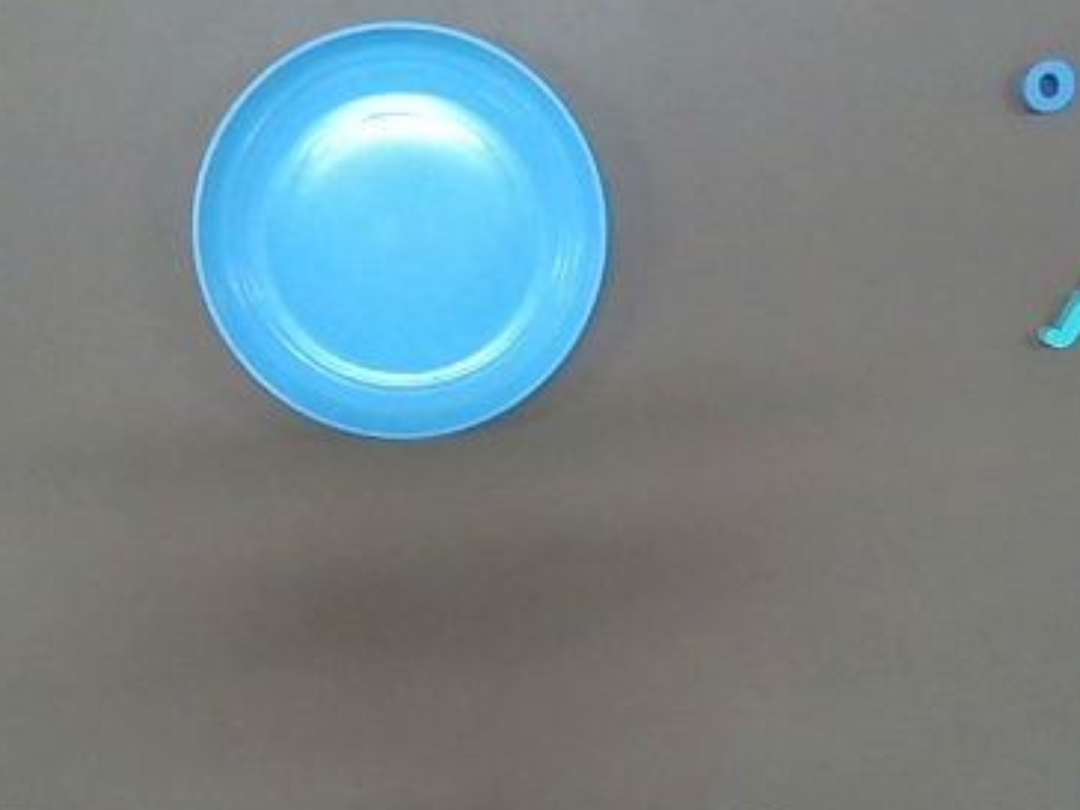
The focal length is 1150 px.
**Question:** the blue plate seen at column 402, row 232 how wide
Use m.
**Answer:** 0.199

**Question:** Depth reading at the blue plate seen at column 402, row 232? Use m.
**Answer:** 0.566

